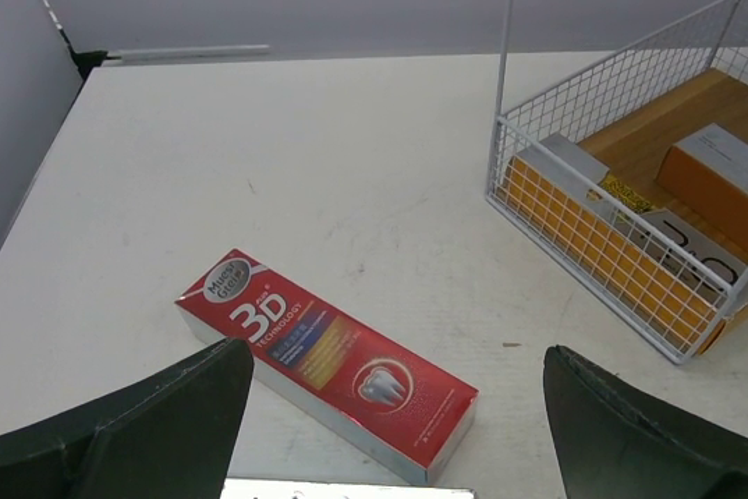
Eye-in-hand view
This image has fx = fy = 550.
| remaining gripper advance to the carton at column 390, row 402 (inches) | 2.6 |
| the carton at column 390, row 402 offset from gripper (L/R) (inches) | left 0.3 |
